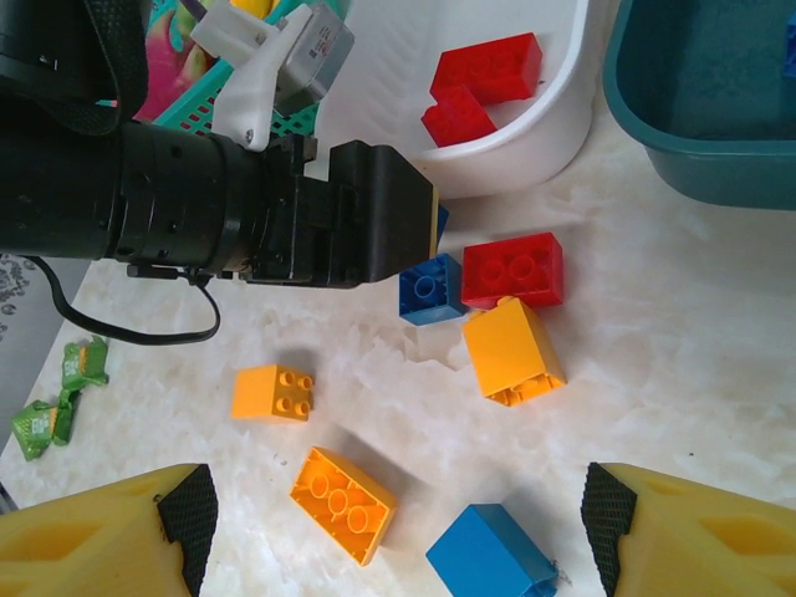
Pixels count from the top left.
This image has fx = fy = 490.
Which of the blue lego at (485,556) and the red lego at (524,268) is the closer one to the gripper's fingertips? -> The blue lego.
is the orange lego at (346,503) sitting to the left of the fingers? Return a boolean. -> True
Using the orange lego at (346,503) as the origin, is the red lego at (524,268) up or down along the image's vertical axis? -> Up.
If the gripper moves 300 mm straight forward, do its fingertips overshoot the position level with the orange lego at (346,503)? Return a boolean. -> True
